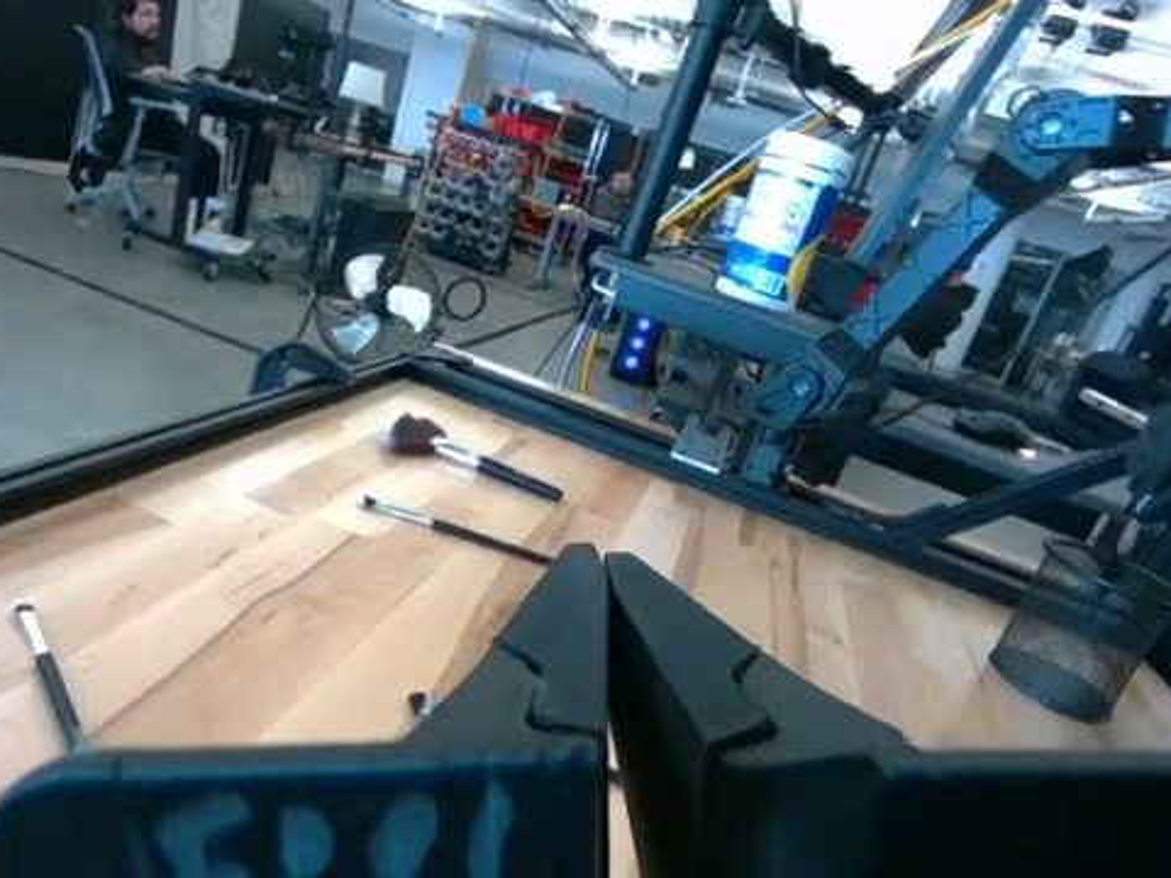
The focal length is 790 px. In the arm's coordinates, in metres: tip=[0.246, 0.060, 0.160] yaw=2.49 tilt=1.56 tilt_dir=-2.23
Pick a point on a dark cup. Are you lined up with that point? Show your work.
Dark cup: pixel (1081, 628)
Going straight down, the gripper lands: below the image
Offset right in the image ≈ 0.334 m
Offset up in the image ≈ 0.278 m
Image right, in the arm's axes = (cos(yaw), sin(yaw)) = (cos(2.49), sin(2.49)) = (-0.795, 0.606)
Image up, in the arm's axes = (-sin(yaw), cos(yaw)) = (-0.606, -0.795)
Move = offset right * image right + offset up * image up = 0.334 * (-0.795, 0.606) + 0.278 * (-0.606, -0.795) = (-0.434, -0.019) m
Goal = tip + move = (0.246, 0.060) + (-0.434, -0.019) = (-0.188, 0.041) m
Distance to move = sqrt((-0.434)^2 + (-0.019)^2) = 0.434 m
Lined up (within 0.02 m)? 0.434 >= 0.02, so no
